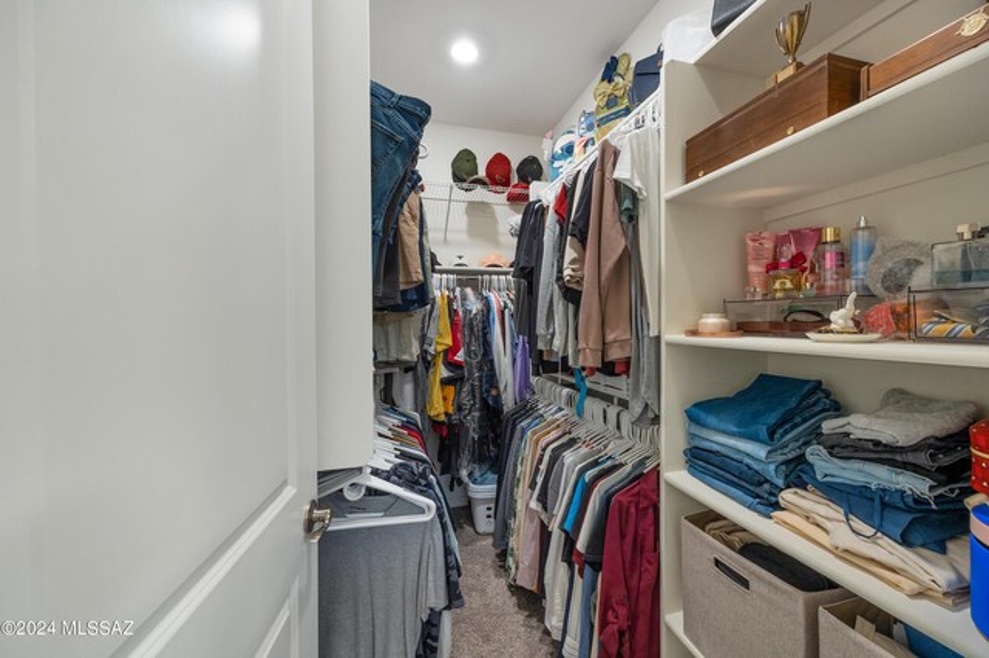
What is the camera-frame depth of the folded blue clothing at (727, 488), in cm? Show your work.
Opposite edges: (686, 469), (776, 510)
Physical size across the view: about 23.7 cm
Size in the image = sqrt((776 - 686)^2 + (510 - 469)^2) = 99 px
Focal length: about 390 px
Depth = focal length * physical size / size in the image = 390 * 23.7 / 99 = 93.4 cm
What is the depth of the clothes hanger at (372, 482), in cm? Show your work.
Opposite edges: (329, 519), (436, 509)
Physical size across the view: about 27.9 cm
Size in the image = sqrt((436 - 329)^2 + (519 - 509)^2) = 107 px
Depth = focal length * physical size / size in the image = 390 * 27.9 / 107 = 101.7 cm
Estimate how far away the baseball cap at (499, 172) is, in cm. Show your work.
Opposite edges: (498, 152), (498, 186)
Physical size across the view: about 24.5 cm
Size in the image = 186 - 152 = 34 px
Depth = focal length * physical size / size in the image = 390 * 24.5 / 34 = 281.0 cm
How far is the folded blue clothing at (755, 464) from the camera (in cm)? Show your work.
Opposite edges: (688, 446), (803, 458)
Physical size across the view: about 25.6 cm
Size in the image = sqrt((803 - 688)^2 + (458 - 446)^2) = 116 px
Depth = focal length * physical size / size in the image = 390 * 25.6 / 116 = 86.1 cm
